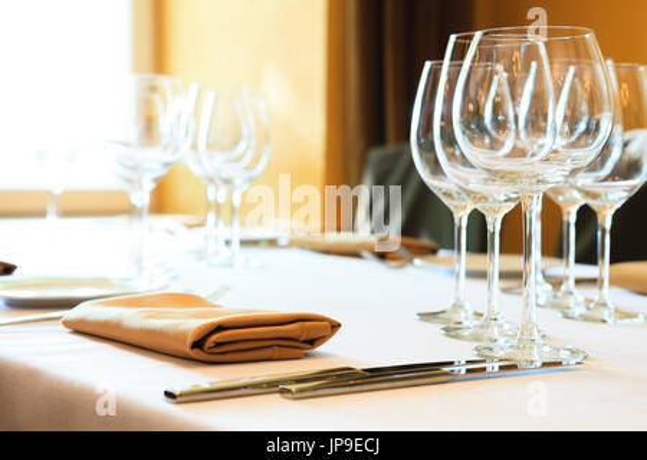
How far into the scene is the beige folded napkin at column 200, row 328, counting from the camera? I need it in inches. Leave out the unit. 37.1
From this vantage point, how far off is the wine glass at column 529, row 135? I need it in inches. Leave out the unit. 36.1
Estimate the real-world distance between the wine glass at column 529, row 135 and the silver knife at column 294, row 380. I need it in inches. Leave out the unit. 8.4
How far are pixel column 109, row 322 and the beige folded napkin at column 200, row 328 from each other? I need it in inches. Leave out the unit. 4.3
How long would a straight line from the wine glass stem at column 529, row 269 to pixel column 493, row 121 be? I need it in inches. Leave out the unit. 4.0
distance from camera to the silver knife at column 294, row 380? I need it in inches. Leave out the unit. 34.5
